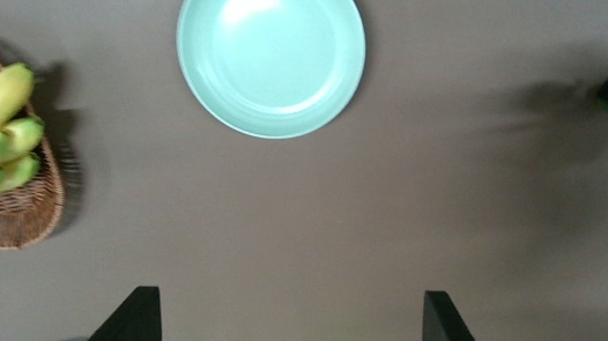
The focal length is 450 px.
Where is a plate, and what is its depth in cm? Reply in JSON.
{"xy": [272, 39], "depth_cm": 49.1}
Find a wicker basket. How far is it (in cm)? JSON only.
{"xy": [14, 219], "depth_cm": 59.0}
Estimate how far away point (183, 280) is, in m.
0.619
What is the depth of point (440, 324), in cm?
12.5
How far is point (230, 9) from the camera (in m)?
0.482
